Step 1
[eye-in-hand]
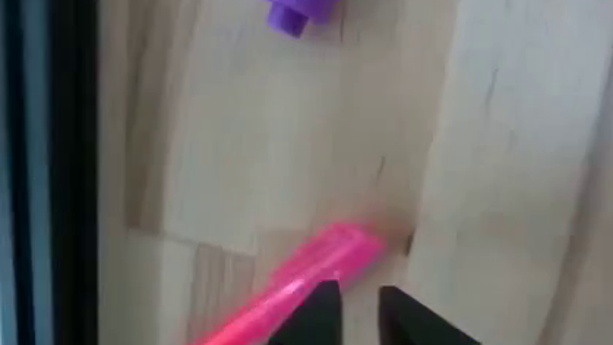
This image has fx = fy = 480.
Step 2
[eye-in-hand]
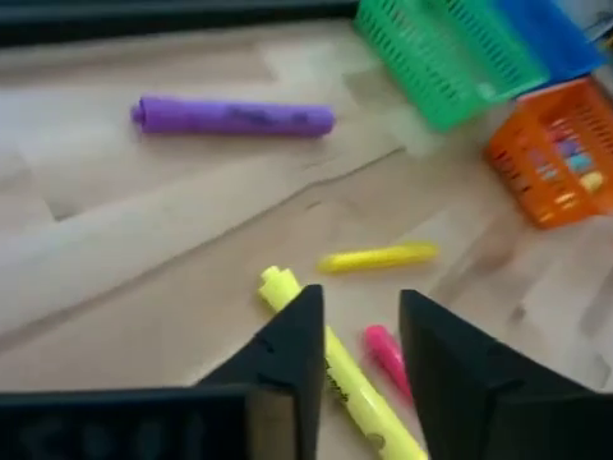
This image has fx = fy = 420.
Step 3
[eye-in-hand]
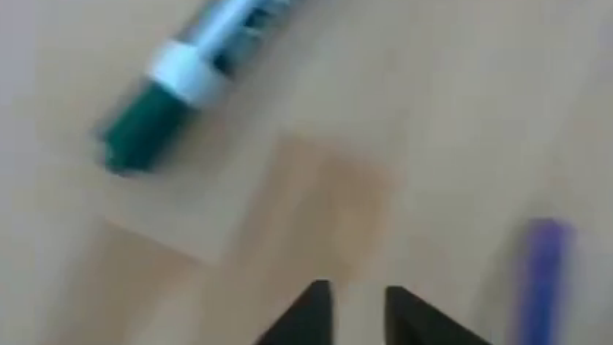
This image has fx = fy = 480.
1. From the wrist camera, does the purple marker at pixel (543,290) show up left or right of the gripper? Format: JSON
{"value": "right"}
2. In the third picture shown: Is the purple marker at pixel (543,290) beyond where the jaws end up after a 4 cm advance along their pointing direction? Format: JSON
{"value": true}
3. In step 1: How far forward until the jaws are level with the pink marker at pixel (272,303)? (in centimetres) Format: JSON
{"value_cm": 2.0}
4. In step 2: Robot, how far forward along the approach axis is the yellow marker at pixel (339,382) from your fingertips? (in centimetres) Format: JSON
{"value_cm": 6.4}
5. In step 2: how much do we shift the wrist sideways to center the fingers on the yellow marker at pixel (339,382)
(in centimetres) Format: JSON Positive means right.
{"right_cm": -0.6}
